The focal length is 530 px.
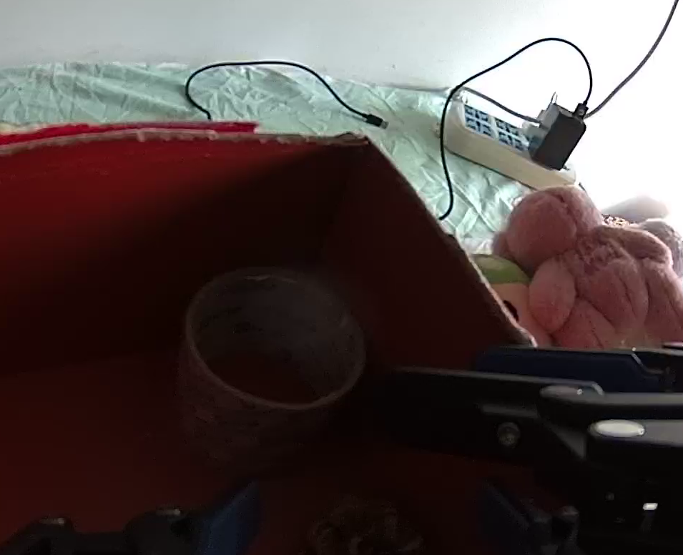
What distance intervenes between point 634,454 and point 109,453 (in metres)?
0.22

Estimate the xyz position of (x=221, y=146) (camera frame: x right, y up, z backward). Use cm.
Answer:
(-4.7, 5.2, -20.3)

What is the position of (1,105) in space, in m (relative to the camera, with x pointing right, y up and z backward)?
(-0.311, 0.169, -0.398)

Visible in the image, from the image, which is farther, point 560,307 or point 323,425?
point 560,307

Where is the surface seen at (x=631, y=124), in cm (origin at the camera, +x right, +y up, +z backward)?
(53.0, 30.5, -86.6)

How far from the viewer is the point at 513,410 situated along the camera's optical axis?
9.7 centimetres

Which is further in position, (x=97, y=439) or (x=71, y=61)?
(x=71, y=61)

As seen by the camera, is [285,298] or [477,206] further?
[477,206]

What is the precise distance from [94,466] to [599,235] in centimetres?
29.3

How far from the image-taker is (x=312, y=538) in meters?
0.20

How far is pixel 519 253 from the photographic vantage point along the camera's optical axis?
30.6 cm

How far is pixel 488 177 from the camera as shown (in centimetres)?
56.2

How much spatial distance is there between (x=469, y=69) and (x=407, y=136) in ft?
0.68

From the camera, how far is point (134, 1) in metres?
0.47

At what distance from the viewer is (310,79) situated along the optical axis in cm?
59.8

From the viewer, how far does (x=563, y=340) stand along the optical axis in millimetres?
262

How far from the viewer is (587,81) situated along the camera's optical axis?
761mm

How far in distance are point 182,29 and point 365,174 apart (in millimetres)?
411

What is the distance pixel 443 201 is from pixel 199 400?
1.118ft

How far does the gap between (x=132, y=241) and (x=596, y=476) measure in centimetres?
20.0

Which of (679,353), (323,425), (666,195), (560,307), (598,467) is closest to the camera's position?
(598,467)

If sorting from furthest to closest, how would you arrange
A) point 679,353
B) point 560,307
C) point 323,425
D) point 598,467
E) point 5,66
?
1. point 5,66
2. point 560,307
3. point 323,425
4. point 679,353
5. point 598,467

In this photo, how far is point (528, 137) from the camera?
0.60 metres
